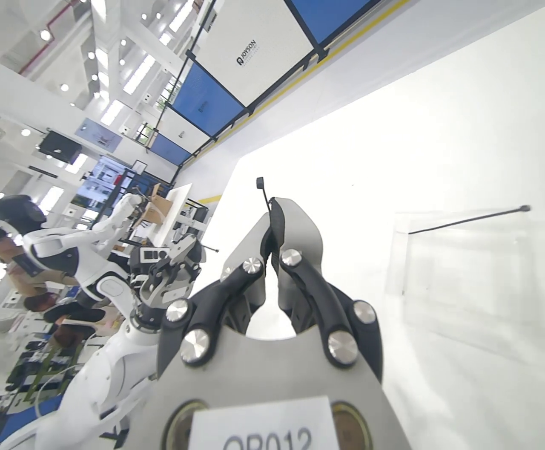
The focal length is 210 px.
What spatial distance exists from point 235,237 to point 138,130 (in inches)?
222.48

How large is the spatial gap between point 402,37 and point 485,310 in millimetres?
1864

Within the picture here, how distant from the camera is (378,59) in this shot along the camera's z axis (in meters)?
1.409

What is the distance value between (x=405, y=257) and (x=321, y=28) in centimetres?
249.1

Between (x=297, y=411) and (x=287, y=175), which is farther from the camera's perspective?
(x=287, y=175)

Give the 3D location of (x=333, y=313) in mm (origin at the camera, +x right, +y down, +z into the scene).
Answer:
(19, 34, 65)

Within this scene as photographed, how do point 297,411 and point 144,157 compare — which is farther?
point 144,157

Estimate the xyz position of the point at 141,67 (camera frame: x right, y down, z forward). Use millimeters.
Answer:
(-3142, -3414, 4381)

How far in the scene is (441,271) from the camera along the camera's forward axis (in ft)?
0.676

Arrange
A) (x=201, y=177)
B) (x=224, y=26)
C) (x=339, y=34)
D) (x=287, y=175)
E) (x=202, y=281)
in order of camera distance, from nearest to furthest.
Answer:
(x=287, y=175)
(x=202, y=281)
(x=339, y=34)
(x=224, y=26)
(x=201, y=177)

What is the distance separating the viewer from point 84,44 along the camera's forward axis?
4.050 meters

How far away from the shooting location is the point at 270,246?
0.365 ft

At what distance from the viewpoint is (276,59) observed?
88.44 inches

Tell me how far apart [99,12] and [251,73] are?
3.752 m

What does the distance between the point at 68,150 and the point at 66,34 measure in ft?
8.107

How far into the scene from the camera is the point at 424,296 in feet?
0.678

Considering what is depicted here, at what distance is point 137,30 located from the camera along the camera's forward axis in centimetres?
385.9

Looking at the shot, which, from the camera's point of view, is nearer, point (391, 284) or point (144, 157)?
point (391, 284)

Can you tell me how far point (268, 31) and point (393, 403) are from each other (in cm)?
281.1

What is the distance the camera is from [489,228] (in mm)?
194

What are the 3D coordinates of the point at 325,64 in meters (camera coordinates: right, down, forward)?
(0.484, -1.502, 1.918)

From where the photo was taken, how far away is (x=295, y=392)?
4.9cm

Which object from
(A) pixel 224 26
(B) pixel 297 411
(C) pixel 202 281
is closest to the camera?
(B) pixel 297 411
